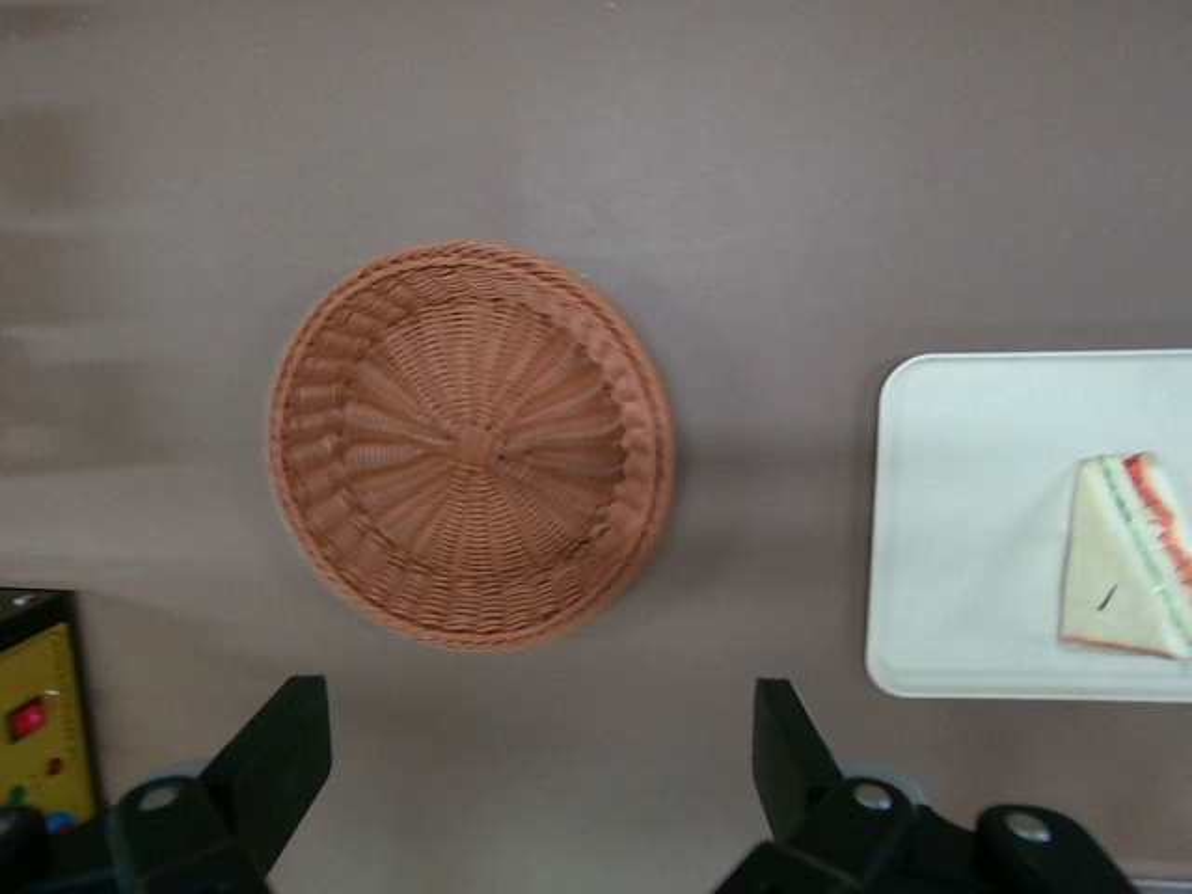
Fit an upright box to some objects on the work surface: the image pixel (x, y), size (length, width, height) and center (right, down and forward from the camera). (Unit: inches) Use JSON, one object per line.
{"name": "brown wicker basket", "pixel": [470, 444], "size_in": [11.2, 11.1, 2.4], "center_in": [-3.6, 0.1, 21.0]}

